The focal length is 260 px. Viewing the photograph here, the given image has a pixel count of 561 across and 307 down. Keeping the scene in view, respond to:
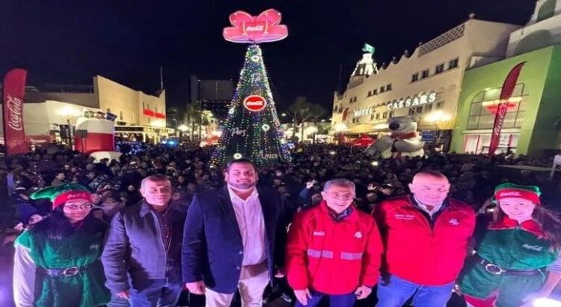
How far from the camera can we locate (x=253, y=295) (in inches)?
101

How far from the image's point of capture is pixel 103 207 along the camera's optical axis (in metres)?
4.63

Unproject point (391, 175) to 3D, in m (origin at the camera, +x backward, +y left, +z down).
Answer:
(-7.29, -3.14, 0.62)

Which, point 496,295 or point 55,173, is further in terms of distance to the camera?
point 55,173

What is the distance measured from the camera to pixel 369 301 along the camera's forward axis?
3506 millimetres

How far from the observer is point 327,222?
239cm

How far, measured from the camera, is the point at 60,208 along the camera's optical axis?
223cm

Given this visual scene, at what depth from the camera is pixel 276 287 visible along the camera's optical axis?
3773 mm

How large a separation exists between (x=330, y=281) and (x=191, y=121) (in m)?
50.2

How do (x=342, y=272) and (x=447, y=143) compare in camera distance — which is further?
(x=447, y=143)

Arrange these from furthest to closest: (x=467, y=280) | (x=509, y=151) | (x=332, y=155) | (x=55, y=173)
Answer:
(x=509, y=151) > (x=332, y=155) > (x=55, y=173) > (x=467, y=280)

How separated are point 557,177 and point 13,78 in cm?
2005

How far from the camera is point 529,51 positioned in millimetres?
18312

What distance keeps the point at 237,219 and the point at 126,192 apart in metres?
4.56

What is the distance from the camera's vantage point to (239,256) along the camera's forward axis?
232 centimetres

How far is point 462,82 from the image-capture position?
2252 centimetres

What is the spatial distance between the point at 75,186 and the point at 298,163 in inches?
370

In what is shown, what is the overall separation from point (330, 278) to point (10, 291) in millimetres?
4209

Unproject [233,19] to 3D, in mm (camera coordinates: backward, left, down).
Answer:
(-9422, 1705, -4870)

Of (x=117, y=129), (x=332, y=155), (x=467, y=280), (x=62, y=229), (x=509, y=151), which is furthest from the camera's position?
(x=117, y=129)

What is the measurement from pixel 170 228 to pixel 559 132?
24389mm

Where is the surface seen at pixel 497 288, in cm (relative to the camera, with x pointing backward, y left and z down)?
(-244, -204, 127)

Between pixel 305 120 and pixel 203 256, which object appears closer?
pixel 203 256
